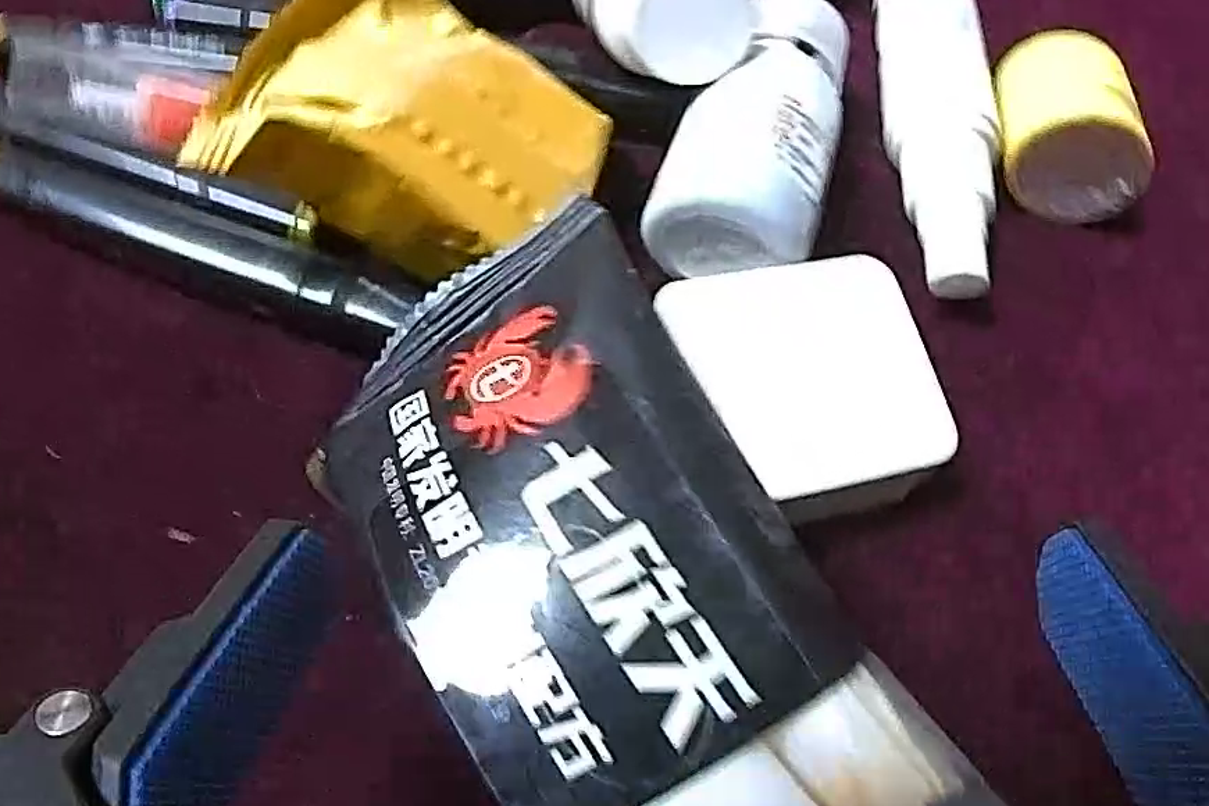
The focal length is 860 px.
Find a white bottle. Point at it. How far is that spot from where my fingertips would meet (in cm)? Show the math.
Where the fingertips would meet: pixel (688, 527), depth ≈ 12.9 cm
White bottle: pixel (742, 171), depth ≈ 16.4 cm
Ahead = object depth - fingertip depth = 16.4 - 12.9 = 3.5 cm
Right of the fingertips ≈ 1.1 cm
Down from the fingertips ≈ -6.0 cm
Total distance = √(ahead² + right² + down²) = √(3.5² + 1.1² + (-6.0)²) = 7.0 cm
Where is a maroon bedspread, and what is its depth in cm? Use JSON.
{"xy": [56, 453], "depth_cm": 13.9}
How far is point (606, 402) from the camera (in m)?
0.12
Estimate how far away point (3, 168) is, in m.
0.16
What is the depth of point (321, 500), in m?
0.15
